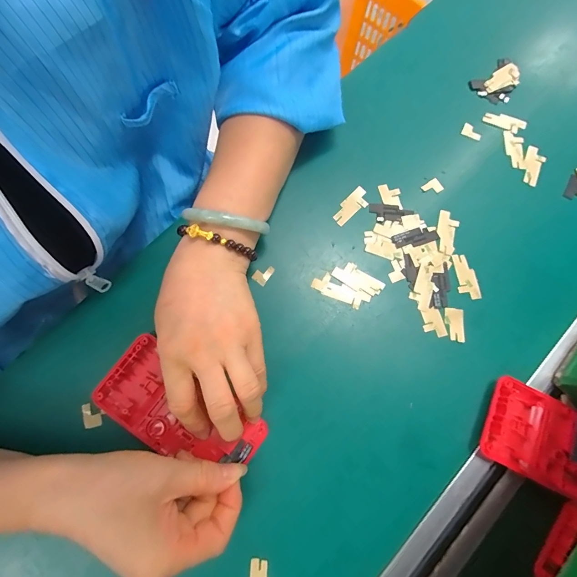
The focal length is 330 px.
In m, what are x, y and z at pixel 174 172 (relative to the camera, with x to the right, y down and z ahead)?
(-0.097, -0.099, 0.284)

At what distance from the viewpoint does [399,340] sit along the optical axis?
272 millimetres

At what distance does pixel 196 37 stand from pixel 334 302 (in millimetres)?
207

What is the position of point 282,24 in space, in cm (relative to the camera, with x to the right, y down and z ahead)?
(-0.4, -19.7, 24.8)

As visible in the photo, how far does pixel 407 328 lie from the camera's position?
0.274 meters

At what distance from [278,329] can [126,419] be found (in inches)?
5.20

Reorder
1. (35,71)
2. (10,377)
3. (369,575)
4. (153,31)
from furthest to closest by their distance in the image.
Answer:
(10,377) → (369,575) → (153,31) → (35,71)

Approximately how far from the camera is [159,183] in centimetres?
28.6

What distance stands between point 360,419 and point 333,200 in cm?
18.9

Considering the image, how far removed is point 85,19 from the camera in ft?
0.568

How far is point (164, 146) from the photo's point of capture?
10.65 inches

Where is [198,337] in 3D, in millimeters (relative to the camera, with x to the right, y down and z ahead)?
(-58, 31, 213)

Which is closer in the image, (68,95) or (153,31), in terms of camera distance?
(68,95)

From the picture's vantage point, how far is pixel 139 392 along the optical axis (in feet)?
0.840

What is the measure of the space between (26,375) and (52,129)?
7.28 inches

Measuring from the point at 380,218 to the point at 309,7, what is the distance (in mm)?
168

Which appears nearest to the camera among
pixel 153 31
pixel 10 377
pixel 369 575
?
pixel 153 31

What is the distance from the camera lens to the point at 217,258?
23.5 centimetres

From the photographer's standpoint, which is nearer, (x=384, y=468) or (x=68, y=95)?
(x=68, y=95)

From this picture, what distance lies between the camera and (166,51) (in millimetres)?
215

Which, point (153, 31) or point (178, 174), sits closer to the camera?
point (153, 31)

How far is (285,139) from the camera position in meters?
0.260

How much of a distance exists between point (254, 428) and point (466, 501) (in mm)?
168
